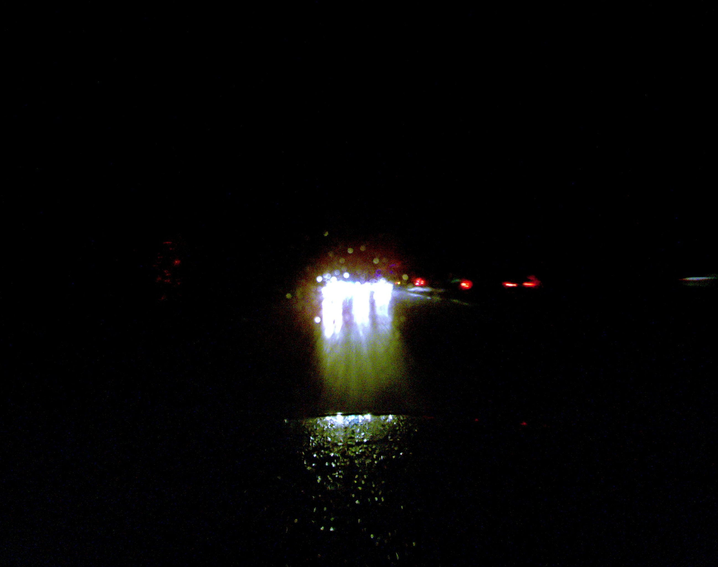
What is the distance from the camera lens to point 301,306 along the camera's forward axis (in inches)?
805

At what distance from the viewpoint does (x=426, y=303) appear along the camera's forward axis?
61.2 ft

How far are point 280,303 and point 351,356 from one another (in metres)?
24.6

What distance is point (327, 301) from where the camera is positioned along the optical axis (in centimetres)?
2541

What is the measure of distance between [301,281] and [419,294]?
2393cm

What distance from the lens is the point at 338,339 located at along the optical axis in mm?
7647

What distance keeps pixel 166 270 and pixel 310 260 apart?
2799 cm

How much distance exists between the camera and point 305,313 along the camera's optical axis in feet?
49.5

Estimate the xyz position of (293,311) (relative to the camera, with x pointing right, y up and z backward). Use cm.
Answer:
(-440, -186, -1700)

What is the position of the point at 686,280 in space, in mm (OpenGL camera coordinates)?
(18305, 166, -13998)

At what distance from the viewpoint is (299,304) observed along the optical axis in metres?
22.8

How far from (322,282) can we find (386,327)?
200ft

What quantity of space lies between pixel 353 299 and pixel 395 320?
1628cm

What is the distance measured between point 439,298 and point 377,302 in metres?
5.56

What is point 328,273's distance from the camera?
215 ft

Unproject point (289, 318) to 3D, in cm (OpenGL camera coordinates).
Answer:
(-368, -183, -1336)

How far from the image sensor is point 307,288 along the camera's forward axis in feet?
167

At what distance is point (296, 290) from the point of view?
126ft
